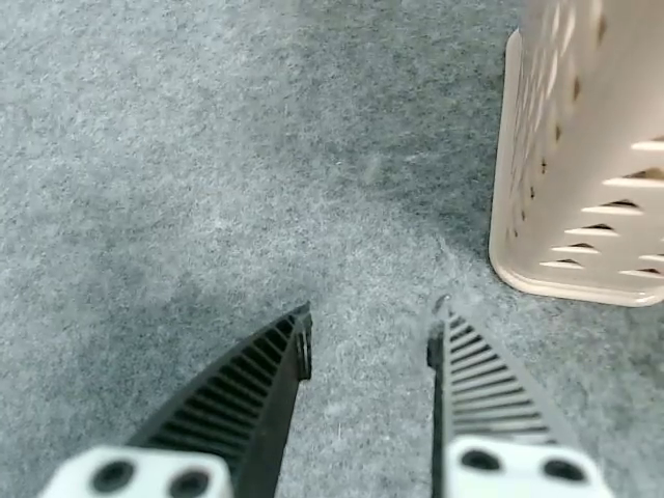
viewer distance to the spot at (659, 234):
5.2 in
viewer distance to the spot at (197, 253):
8.9 in
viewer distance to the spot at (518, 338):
7.3 in
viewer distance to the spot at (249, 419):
3.6 in
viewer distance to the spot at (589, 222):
5.2 in
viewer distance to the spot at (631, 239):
5.4 in
